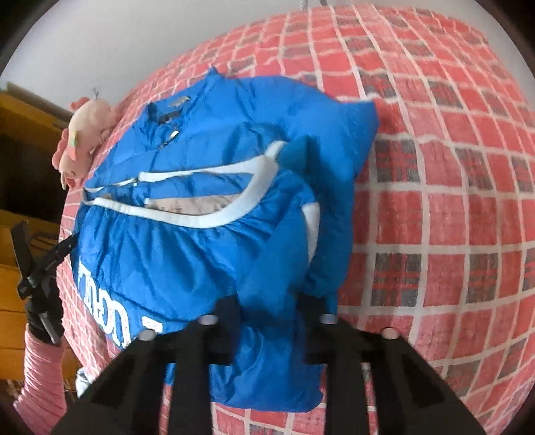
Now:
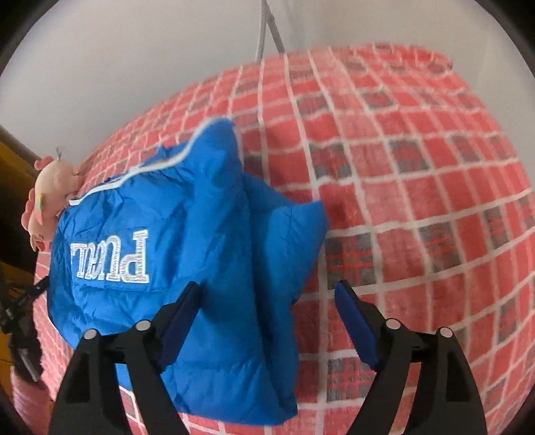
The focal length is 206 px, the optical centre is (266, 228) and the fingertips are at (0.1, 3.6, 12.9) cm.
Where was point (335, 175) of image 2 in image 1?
[381, 94]
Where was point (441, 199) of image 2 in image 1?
[474, 133]
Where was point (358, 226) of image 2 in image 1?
[403, 133]
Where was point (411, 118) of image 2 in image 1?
[448, 69]
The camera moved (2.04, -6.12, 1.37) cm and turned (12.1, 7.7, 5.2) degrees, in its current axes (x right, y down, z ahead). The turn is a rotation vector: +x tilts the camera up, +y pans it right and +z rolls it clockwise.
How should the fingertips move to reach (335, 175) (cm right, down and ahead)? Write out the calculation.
Same point in image 1: (381, 94)
Lens distortion: too large to triangulate
Depth by eye ≈ 18.3 cm
Right of the camera ≈ 6.5 cm
Down from the camera ≈ -5.0 cm
From the fingertips = (right, down, depth) − fingertips = (6.5, -5.0, 18.3) − (0.1, 3.6, 12.9) = (6.4, -8.6, 5.4) cm
If I closed now, would that point be between the fingertips? no
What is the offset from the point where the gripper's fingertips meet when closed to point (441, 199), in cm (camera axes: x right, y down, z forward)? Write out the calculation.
Same point in image 1: (474, 133)
Lens distortion: too large to triangulate
Depth by eye ≈ 14.2 cm
Right of the camera ≈ 16.8 cm
Down from the camera ≈ -2.8 cm
From the fingertips = (right, down, depth) − fingertips = (16.8, -2.8, 14.2) − (0.1, 3.6, 12.9) = (16.7, -6.4, 1.3) cm
If I closed now, would that point be between the fingertips? no
